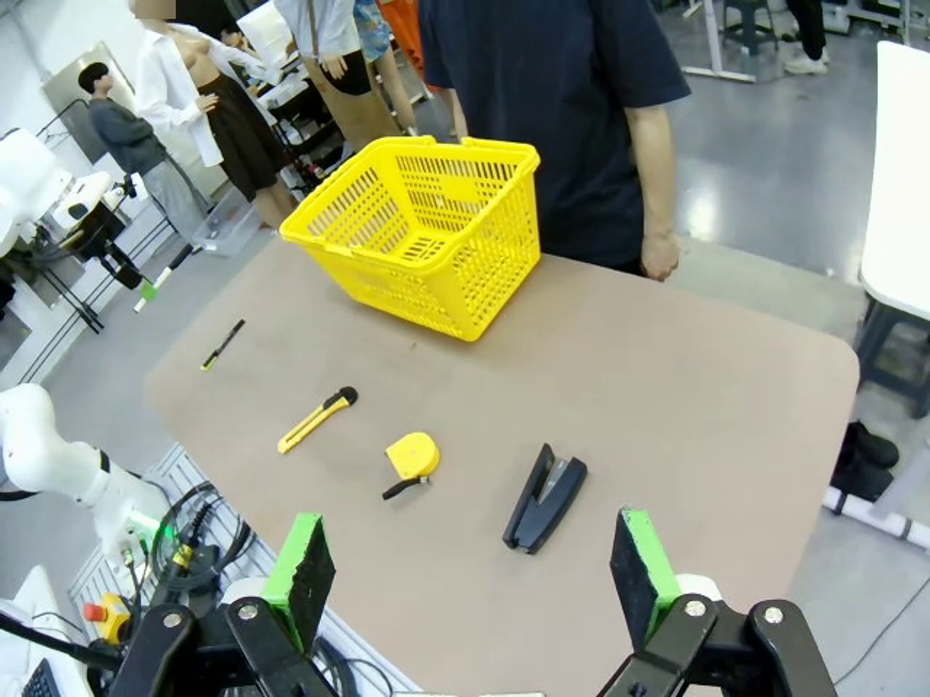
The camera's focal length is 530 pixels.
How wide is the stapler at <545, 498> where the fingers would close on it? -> 5.0 cm
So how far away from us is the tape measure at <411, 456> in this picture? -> 63.8 cm
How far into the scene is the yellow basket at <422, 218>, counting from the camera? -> 93.1 cm
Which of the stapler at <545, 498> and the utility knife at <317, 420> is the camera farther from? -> The utility knife
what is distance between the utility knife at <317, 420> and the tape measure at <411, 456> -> 19.0 cm
